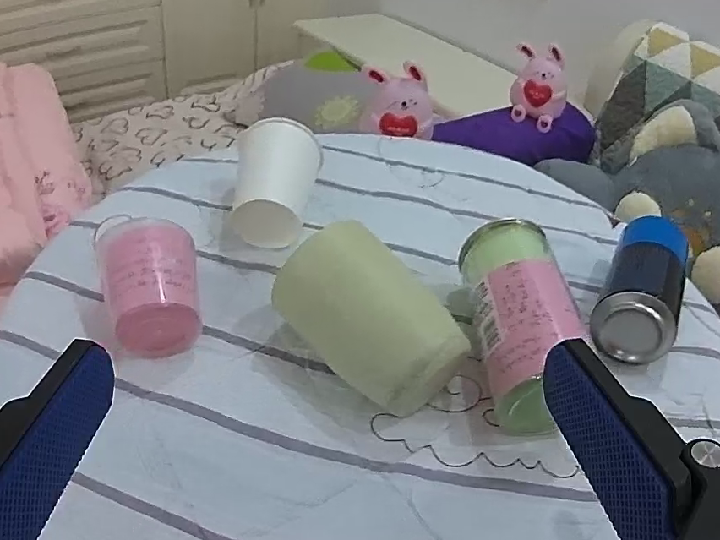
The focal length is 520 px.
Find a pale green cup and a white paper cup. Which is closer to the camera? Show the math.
Pale green cup: pixel (368, 327), depth: about 27.1 cm
White paper cup: pixel (274, 183), depth: about 38.4 cm
Depths: 27.1 < 38.4
Closer: pale green cup
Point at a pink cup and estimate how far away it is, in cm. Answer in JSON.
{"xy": [151, 289], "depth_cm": 28.7}
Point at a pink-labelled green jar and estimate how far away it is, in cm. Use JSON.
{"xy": [519, 323], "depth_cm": 27.0}
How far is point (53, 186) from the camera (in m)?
0.888
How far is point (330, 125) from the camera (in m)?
1.269
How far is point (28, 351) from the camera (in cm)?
29.3
